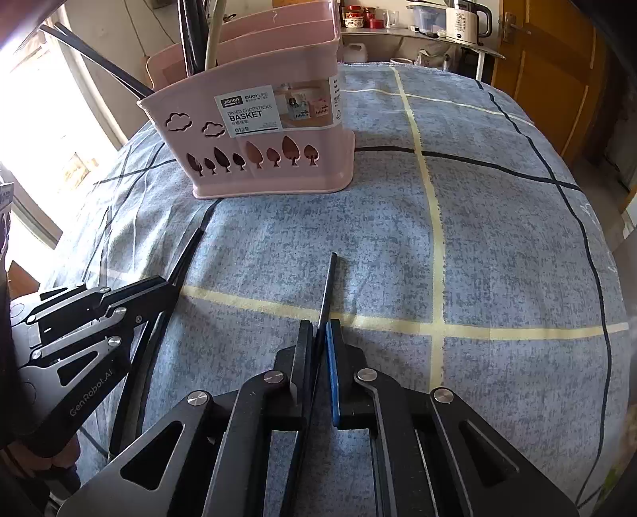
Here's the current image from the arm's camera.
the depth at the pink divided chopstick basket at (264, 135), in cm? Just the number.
14

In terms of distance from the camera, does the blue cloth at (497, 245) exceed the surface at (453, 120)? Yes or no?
no

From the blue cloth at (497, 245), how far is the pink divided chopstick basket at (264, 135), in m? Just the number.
0.17

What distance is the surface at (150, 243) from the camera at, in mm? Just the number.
180

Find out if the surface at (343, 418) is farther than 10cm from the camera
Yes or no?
no

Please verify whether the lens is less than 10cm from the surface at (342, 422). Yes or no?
yes

